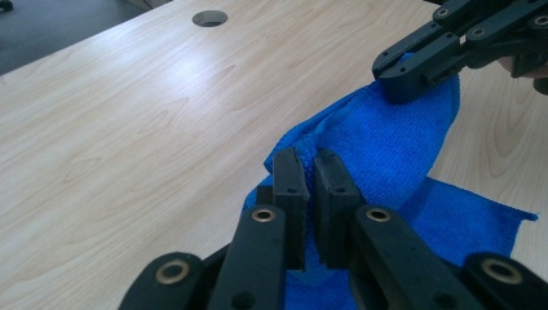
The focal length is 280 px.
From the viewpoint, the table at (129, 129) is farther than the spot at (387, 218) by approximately 19.4 cm.
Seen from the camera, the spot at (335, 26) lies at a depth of 38.4 cm.
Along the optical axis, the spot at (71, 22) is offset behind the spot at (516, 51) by 137.8 cm.
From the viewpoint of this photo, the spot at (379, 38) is 36.7 cm away.
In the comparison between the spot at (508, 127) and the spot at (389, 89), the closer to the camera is the spot at (389, 89).
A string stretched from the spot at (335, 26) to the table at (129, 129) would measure 29.5 cm.
